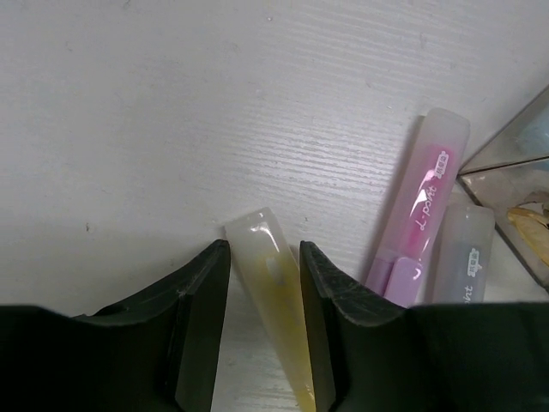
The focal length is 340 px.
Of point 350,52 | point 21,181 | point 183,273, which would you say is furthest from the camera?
point 350,52

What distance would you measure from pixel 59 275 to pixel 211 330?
0.08 metres

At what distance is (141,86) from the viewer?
0.15 m

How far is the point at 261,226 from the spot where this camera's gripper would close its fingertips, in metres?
0.01

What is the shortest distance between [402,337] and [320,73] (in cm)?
15.1

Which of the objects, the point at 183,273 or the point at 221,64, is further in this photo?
the point at 221,64

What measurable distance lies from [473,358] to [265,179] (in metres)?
0.13

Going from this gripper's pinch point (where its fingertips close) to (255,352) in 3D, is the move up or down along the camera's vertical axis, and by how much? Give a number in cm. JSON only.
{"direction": "down", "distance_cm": 4.9}

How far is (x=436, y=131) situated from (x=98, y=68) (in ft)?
0.53

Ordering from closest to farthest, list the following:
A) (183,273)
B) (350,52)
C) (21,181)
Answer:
(183,273) < (21,181) < (350,52)

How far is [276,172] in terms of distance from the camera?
159mm

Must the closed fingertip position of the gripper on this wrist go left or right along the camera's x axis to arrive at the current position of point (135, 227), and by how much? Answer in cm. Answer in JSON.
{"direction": "left", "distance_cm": 5.7}

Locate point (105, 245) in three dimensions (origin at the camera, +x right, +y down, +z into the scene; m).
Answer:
(-0.076, 0.015, 0.147)

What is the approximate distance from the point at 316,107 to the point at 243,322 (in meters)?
0.11

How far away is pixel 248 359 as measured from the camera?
0.502 ft

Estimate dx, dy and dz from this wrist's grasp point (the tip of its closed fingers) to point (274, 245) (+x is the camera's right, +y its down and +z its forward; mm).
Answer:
(5, 0, 4)

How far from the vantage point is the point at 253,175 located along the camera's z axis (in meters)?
0.16

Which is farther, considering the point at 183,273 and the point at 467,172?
the point at 467,172

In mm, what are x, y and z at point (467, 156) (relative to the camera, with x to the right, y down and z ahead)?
(100, -28, 174)

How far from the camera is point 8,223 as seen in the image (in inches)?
5.60

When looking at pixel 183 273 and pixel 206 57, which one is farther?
pixel 206 57

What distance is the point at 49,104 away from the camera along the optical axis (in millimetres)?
146

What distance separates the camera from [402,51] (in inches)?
6.76

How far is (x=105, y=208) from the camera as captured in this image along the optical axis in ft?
0.48

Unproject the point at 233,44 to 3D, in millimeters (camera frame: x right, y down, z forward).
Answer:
(-21, -80, 159)

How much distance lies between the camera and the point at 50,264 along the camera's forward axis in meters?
0.14

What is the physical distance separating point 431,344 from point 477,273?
149 millimetres
